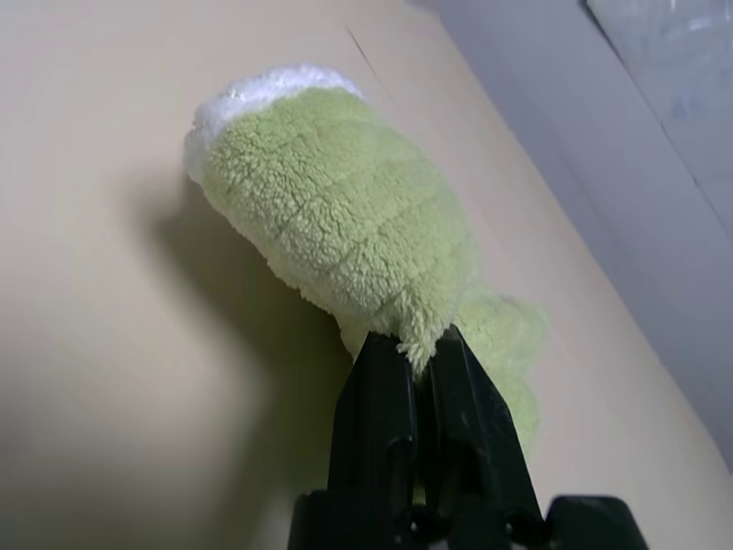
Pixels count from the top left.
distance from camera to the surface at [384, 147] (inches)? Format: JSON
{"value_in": 5}
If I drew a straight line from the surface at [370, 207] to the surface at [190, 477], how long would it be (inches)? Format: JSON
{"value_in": 3}
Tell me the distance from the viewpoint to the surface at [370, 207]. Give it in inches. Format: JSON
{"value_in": 4}
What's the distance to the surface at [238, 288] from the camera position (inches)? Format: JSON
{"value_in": 6}
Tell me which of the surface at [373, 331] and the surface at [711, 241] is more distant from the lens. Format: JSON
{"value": "surface at [711, 241]"}
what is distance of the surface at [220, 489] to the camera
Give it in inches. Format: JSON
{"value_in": 5}
